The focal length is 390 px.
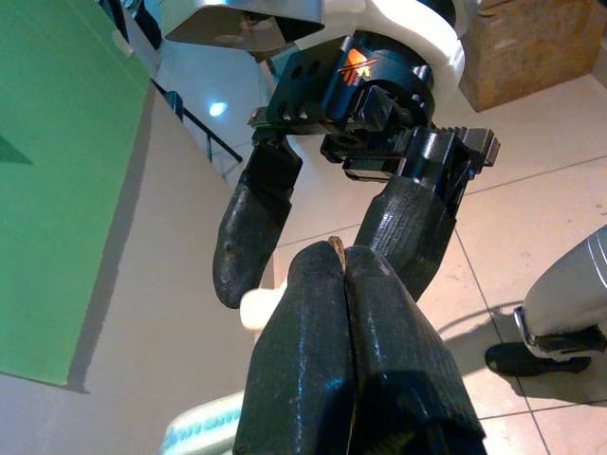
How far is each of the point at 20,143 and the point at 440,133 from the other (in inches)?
18.84

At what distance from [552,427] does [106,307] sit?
791mm

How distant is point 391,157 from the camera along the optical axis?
0.450 feet

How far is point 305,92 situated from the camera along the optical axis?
0.135 m

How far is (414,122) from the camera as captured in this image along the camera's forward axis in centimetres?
13.5

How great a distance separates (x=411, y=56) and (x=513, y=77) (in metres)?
1.134

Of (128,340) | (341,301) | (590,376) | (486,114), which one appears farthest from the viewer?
(486,114)

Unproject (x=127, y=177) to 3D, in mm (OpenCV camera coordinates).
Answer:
(-287, -80, 615)

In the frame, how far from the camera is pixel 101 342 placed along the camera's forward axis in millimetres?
471

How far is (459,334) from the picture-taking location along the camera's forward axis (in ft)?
2.725

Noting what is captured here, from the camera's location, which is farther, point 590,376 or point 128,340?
point 590,376

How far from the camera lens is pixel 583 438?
69.4 centimetres

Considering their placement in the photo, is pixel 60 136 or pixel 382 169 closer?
pixel 382 169

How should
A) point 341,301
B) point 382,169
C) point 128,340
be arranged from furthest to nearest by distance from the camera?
point 128,340
point 382,169
point 341,301

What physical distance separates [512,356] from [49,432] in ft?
2.476

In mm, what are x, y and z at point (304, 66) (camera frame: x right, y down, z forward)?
(-1, -59, 140)

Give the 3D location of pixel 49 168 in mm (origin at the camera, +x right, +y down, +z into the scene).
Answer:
(-308, -71, 458)

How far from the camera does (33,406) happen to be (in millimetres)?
373

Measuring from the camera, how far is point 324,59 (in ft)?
0.424

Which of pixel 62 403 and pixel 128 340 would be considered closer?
pixel 62 403

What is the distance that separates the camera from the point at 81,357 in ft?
1.436

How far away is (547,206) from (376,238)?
37.65 inches

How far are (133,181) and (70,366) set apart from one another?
30.9 centimetres
